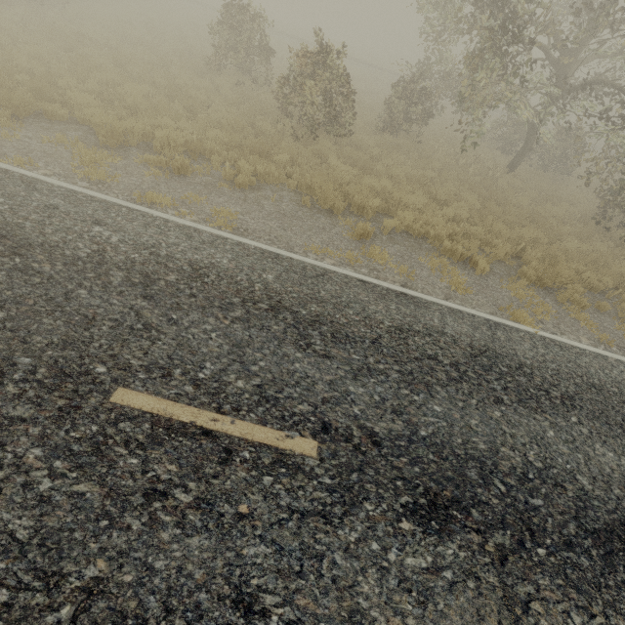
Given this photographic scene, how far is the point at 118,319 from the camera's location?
3.94 meters

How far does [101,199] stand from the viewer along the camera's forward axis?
577 centimetres

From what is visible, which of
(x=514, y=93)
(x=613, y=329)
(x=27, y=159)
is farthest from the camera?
(x=514, y=93)

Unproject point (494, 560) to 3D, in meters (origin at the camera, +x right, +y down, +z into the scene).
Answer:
(1.81, 2.46, 3.10)

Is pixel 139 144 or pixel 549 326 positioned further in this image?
pixel 139 144

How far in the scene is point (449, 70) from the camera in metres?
14.9

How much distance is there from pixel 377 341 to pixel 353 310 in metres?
0.72

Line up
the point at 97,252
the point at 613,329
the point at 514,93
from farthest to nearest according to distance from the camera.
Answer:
the point at 514,93, the point at 613,329, the point at 97,252

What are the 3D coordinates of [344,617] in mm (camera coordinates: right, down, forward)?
(257, 2472, 2531)

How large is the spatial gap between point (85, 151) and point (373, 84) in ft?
83.6

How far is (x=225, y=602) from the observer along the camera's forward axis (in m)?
2.42

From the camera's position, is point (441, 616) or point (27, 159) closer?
point (441, 616)

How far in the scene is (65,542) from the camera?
243 centimetres

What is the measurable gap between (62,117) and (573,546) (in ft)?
41.5

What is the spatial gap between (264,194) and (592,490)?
811 cm

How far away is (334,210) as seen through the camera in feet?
26.3

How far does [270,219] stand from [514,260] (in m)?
7.19

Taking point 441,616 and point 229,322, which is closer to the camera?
point 441,616

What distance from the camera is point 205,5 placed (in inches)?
1305

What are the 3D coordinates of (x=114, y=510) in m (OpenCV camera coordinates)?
(-1.67, 1.67, 2.63)

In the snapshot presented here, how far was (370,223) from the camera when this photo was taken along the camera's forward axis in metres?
7.66

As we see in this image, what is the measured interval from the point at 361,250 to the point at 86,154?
639 cm

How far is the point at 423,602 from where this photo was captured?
2730 millimetres
